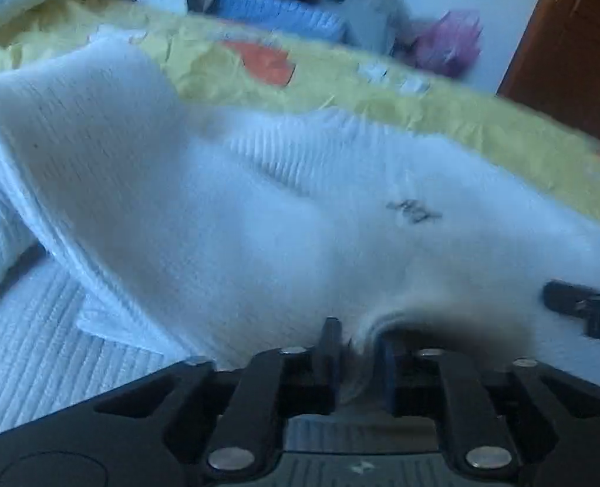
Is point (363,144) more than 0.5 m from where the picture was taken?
no

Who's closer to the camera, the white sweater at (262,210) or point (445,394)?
point (445,394)

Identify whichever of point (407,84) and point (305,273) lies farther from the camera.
point (407,84)

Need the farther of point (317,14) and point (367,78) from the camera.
point (317,14)

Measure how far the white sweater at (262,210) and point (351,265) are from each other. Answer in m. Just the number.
0.049

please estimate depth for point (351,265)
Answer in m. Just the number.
0.193

